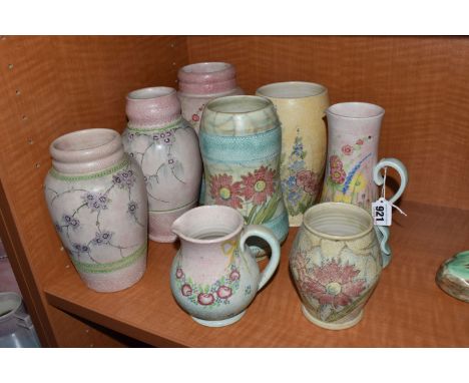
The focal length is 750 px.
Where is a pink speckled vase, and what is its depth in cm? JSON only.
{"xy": [98, 208], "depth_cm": 104.4}
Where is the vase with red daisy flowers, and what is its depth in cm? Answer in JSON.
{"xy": [244, 158], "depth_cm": 106.4}
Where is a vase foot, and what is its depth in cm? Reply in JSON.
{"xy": [332, 324], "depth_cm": 102.7}
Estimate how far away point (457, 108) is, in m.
1.18
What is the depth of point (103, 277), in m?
1.11
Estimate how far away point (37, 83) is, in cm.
107.2
